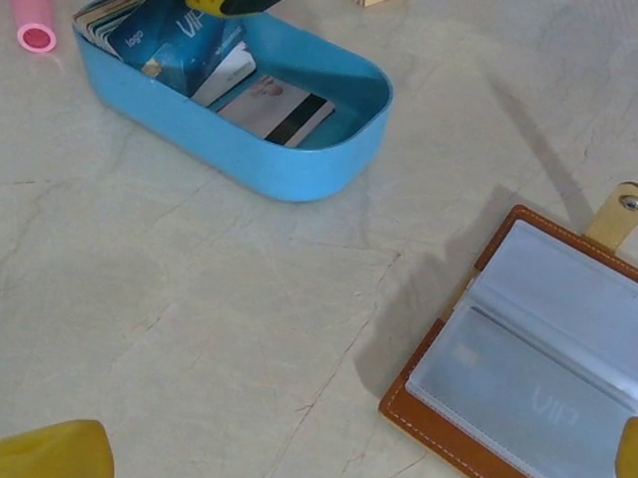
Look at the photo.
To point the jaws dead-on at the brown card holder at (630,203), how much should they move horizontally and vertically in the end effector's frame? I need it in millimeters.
The gripper should go 143 mm to the right and 28 mm down.
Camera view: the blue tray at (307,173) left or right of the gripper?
Hmm, left.
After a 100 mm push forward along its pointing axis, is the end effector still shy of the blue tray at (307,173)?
yes
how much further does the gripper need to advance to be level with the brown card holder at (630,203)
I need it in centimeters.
The brown card holder at (630,203): 19.2 cm.
